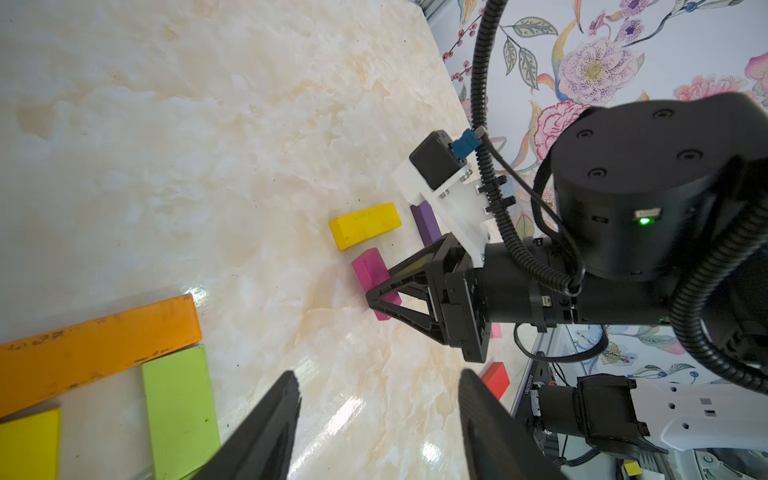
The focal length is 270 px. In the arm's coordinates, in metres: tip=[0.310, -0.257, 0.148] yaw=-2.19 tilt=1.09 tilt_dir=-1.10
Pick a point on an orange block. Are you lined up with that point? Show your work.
Orange block: at (100, 351)
Going straight down, the gripper lands at: (250, 377)
Gap right in the picture ≈ -0.080 m
Gap up in the picture ≈ 0.013 m
Picture right, in the arm's axes = (cos(yaw), sin(yaw)) = (cos(-2.19), sin(-2.19)) = (-0.580, -0.814)
Picture up, in the arm's axes = (-sin(yaw), cos(yaw)) = (0.814, -0.580)
Move = gap right * picture right + gap up * picture up = -0.080 * (-0.580, -0.814) + 0.013 * (0.814, -0.580) = (0.057, 0.058) m
Target = tip + move = (0.310, -0.257) + (0.057, 0.058) = (0.367, -0.199) m
Distance to move = sqrt(0.057^2 + 0.058^2) = 0.081 m
Lined up (within 0.02 m)? 0.081 >= 0.02, so no
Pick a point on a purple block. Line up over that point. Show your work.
Purple block: at (422, 225)
Going straight down, the gripper lands at: (250, 377)
Gap right in the picture ≈ 0.188 m
Gap up in the picture ≈ 0.168 m
Picture right, in the arm's axes = (cos(yaw), sin(yaw)) = (cos(-2.19), sin(-2.19)) = (-0.580, -0.814)
Picture up, in the arm's axes = (-sin(yaw), cos(yaw)) = (0.814, -0.580)
Move = gap right * picture right + gap up * picture up = 0.188 * (-0.580, -0.814) + 0.168 * (0.814, -0.580) = (0.028, -0.250) m
Target = tip + move = (0.310, -0.257) + (0.028, -0.250) = (0.338, -0.507) m
Distance to move = sqrt(0.028^2 + (-0.250)^2) = 0.252 m
Lined up to begin with (within 0.02 m)? 0.252 >= 0.02, so no
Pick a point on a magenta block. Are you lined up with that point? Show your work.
Magenta block: at (369, 267)
Going straight down, the gripper lands at: (250, 377)
Gap right in the picture ≈ 0.081 m
Gap up in the picture ≈ 0.085 m
Picture right, in the arm's axes = (cos(yaw), sin(yaw)) = (cos(-2.19), sin(-2.19)) = (-0.580, -0.814)
Picture up, in the arm's axes = (-sin(yaw), cos(yaw)) = (0.814, -0.580)
Move = gap right * picture right + gap up * picture up = 0.081 * (-0.580, -0.814) + 0.085 * (0.814, -0.580) = (0.022, -0.115) m
Target = tip + move = (0.310, -0.257) + (0.022, -0.115) = (0.332, -0.372) m
Distance to move = sqrt(0.022^2 + (-0.115)^2) = 0.117 m
Lined up (within 0.02 m)? 0.117 >= 0.02, so no
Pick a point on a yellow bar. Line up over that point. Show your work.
Yellow bar: at (361, 225)
Going straight down, the gripper lands at: (250, 377)
Gap right in the picture ≈ 0.080 m
Gap up in the picture ≈ 0.131 m
Picture right, in the arm's axes = (cos(yaw), sin(yaw)) = (cos(-2.19), sin(-2.19)) = (-0.580, -0.814)
Picture up, in the arm's axes = (-sin(yaw), cos(yaw)) = (0.814, -0.580)
Move = gap right * picture right + gap up * picture up = 0.080 * (-0.580, -0.814) + 0.131 * (0.814, -0.580) = (0.060, -0.141) m
Target = tip + move = (0.310, -0.257) + (0.060, -0.141) = (0.370, -0.398) m
Distance to move = sqrt(0.060^2 + (-0.141)^2) = 0.153 m
Lined up to begin with (within 0.02 m)? 0.153 >= 0.02, so no
